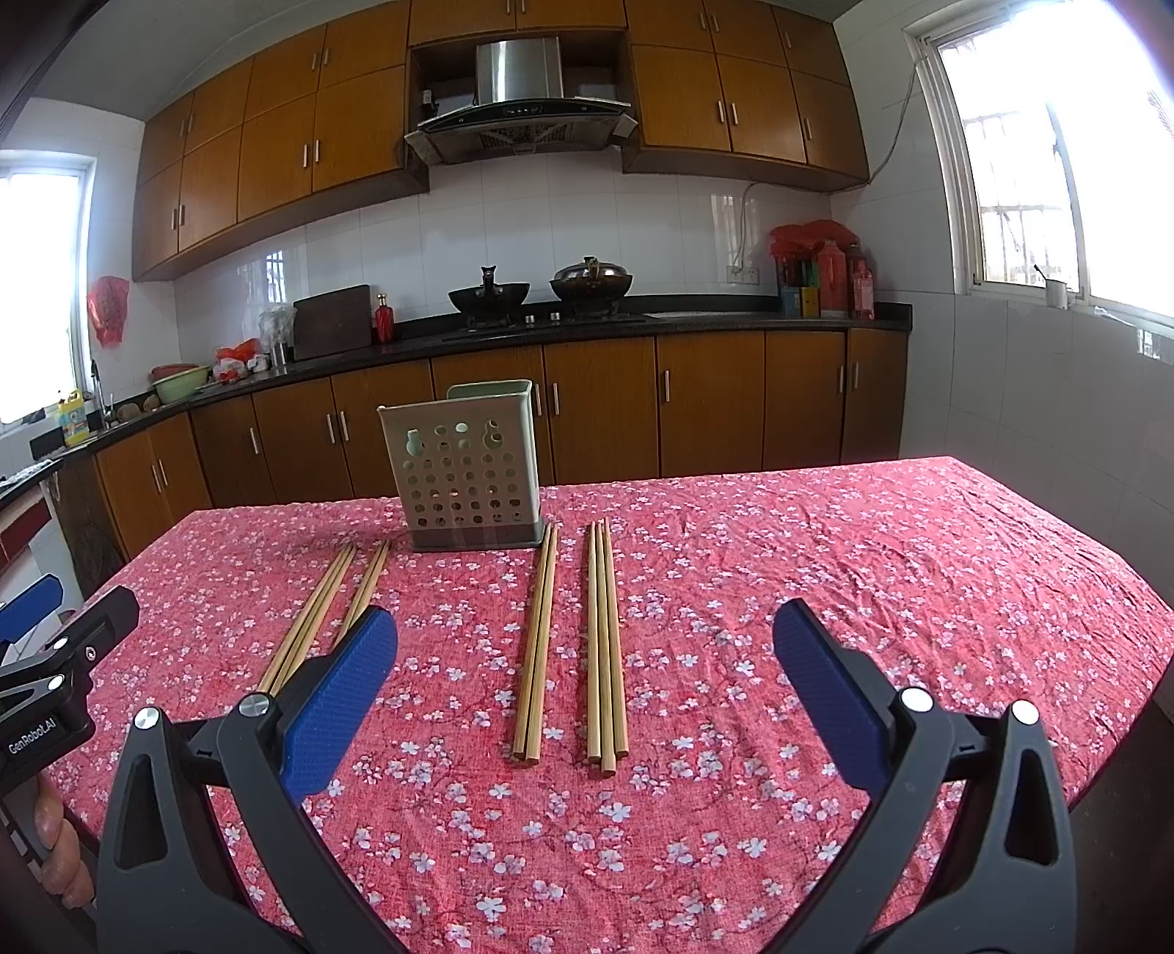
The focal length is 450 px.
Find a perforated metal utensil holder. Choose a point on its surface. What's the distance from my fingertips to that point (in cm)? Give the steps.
Where the fingertips would meet: at (590, 601), depth ~ 12.9 cm
Perforated metal utensil holder: at (462, 455), depth ~ 38.4 cm
Forward = object depth - fingertip depth = 38.4 - 12.9 = 25.5 cm
Right of the fingertips ~ -10.8 cm
Down from the fingertips ~ -5.5 cm
Straight-line distance = sqrt(forward**2 + right**2 + down**2) = sqrt(25.5**2 + (-10.8)**2 + (-5.5)**2) = 28.2 cm
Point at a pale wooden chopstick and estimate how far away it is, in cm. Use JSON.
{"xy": [540, 571], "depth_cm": 37.0}
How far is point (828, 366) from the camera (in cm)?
157.3
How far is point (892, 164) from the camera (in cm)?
130.6
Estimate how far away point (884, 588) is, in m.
0.303
